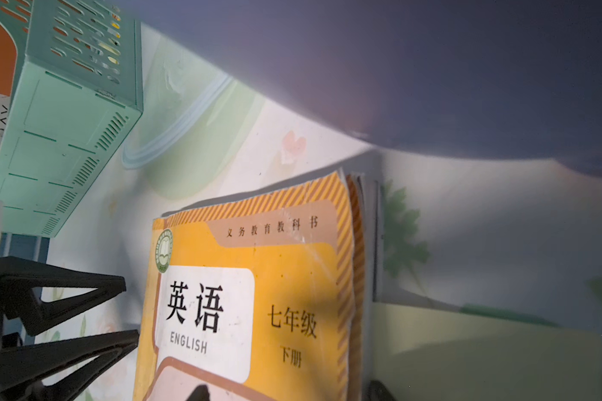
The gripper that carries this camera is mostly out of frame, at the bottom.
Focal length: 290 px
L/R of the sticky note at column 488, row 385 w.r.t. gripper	right
